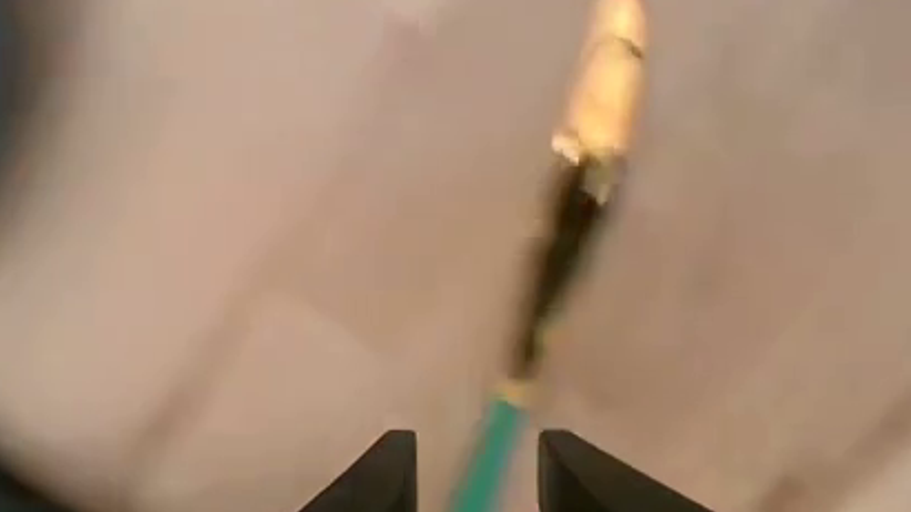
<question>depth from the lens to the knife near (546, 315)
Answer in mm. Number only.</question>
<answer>232</answer>
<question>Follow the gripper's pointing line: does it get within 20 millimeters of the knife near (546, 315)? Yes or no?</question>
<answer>no</answer>
